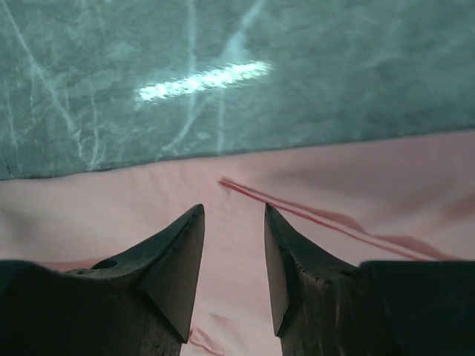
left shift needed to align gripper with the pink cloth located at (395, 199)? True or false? False.
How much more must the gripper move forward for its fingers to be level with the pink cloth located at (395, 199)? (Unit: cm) 1.5
